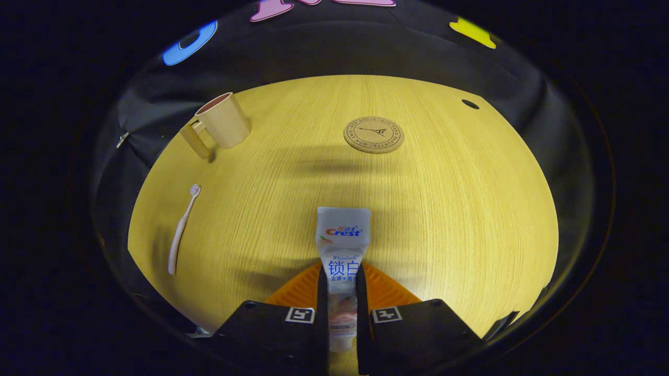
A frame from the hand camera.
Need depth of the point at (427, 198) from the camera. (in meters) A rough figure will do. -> It's 0.18 meters away.
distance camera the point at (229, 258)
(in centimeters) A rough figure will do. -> Its depth is about 16 centimeters.
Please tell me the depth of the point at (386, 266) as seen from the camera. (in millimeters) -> Approximately 147 millimeters.
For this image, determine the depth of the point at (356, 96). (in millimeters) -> Roughly 308 millimeters from the viewpoint.
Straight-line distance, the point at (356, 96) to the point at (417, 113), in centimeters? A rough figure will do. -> It comes to 14 centimeters.
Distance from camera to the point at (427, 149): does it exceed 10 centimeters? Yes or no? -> yes
